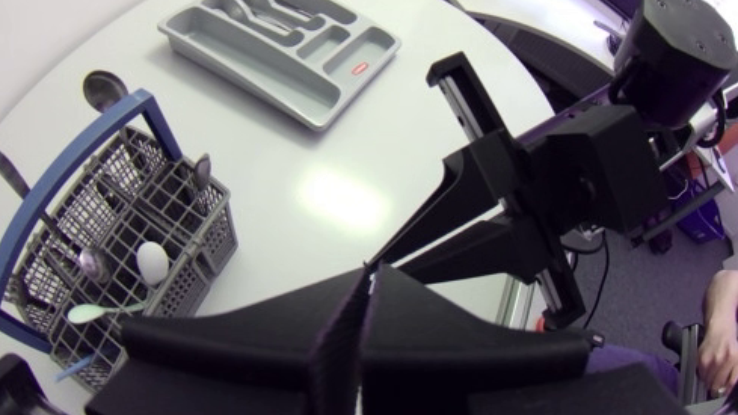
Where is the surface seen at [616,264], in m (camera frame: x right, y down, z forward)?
(1.332, 0.338, 1.485)

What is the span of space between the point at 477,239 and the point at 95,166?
33.0 cm

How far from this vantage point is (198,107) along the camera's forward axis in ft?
1.467

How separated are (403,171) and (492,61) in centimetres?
42.2

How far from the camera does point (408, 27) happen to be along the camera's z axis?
0.673 m

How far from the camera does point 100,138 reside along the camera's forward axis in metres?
0.169

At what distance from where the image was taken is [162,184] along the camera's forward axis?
0.854ft

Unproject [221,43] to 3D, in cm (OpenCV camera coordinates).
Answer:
(-26.5, -28.4, 51.2)

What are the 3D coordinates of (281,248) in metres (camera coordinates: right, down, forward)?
(-0.102, 0.048, 0.390)

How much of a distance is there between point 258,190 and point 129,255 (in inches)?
8.09

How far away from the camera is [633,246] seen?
1571 mm

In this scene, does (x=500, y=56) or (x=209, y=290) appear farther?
(x=500, y=56)

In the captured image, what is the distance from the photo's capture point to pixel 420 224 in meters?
0.157

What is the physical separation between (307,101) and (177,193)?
0.286m

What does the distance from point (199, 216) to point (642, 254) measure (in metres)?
2.235

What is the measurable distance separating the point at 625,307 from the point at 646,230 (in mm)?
523

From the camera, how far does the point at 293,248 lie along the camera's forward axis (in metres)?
0.393

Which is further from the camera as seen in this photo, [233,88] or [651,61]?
[233,88]

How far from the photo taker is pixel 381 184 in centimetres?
46.3

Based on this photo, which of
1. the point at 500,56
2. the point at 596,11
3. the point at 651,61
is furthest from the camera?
the point at 596,11

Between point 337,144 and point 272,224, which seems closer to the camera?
point 272,224

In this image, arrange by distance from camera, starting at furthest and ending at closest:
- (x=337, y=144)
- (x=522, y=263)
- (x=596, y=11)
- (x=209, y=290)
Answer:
(x=596, y=11) > (x=337, y=144) > (x=209, y=290) > (x=522, y=263)

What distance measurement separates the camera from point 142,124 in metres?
0.411
